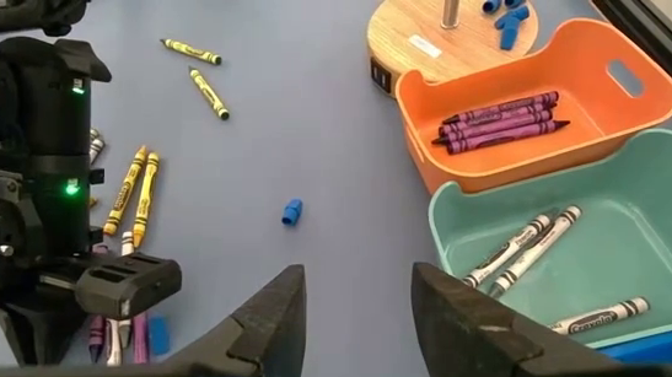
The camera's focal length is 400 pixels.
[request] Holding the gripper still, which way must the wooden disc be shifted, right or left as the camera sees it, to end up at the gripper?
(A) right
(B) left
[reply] B
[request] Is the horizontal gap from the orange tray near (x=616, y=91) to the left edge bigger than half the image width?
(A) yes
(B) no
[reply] A
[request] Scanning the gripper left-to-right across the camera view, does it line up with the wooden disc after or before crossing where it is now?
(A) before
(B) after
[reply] B
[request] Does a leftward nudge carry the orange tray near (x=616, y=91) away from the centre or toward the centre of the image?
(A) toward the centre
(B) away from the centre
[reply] A
